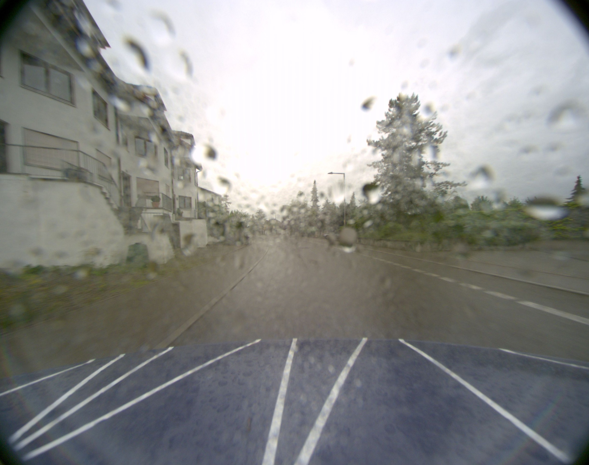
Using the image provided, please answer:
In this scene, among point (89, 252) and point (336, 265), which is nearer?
point (89, 252)

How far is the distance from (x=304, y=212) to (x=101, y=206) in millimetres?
45069

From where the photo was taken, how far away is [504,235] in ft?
39.3

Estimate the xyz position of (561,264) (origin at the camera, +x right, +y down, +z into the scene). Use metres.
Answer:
(10.32, 1.15, 8.03)

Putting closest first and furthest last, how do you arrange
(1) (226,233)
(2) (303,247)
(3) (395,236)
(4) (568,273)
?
(4) (568,273) → (3) (395,236) → (2) (303,247) → (1) (226,233)

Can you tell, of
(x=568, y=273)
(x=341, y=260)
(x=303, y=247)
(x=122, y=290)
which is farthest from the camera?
(x=303, y=247)

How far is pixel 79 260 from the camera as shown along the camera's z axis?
6.64 m

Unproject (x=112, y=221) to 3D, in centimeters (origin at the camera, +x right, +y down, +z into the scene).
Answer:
(-762, -55, 862)

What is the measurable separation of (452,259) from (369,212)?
591 inches

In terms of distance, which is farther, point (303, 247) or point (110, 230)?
point (303, 247)

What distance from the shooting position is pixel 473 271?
7086 millimetres

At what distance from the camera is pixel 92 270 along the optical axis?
6780 mm

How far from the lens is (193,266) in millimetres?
10180

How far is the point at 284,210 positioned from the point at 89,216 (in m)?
45.2

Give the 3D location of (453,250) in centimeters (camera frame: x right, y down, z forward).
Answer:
(895, 88, 1172)

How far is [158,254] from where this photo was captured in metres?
10.0

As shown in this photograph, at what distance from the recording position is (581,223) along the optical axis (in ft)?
51.3

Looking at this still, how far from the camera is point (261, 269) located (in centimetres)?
958

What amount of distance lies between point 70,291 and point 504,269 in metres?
12.9

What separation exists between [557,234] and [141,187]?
1229 inches

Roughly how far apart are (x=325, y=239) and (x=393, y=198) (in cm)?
1455

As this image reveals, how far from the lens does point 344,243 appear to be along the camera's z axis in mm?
23149

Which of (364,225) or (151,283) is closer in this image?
(151,283)
